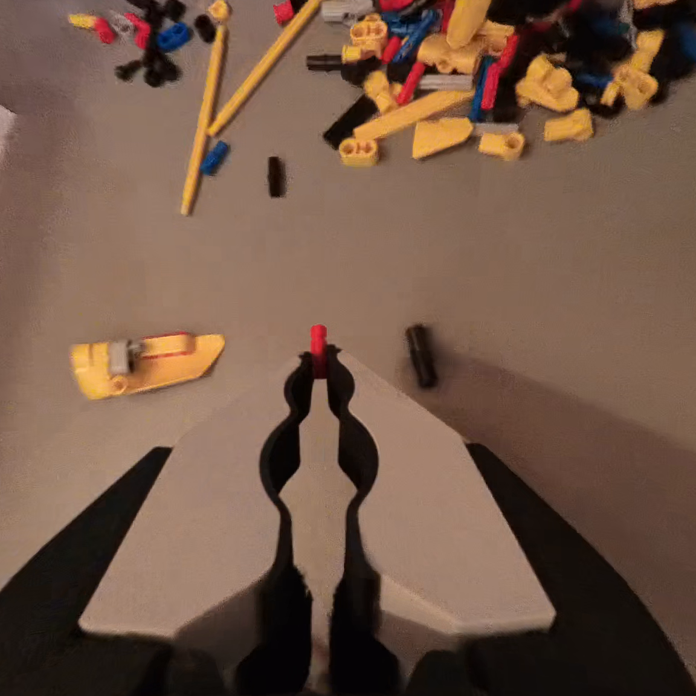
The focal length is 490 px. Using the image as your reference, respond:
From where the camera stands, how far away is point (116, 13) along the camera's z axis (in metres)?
0.251

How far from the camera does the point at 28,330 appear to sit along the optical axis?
0.745 ft

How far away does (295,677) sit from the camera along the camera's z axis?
177 mm

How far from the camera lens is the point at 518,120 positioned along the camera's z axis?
0.208 m

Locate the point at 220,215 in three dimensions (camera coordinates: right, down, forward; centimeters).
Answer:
(-5.8, -5.7, 22.2)

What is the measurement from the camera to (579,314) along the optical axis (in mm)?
189

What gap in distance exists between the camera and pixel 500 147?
0.653 feet

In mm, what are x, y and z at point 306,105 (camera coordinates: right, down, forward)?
(-20, -103, 225)

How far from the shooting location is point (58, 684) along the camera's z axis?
52 mm

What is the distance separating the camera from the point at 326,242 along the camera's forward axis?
21.1 centimetres

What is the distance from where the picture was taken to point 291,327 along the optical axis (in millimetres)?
207

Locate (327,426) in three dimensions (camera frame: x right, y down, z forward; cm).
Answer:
(-0.9, 3.4, 19.6)
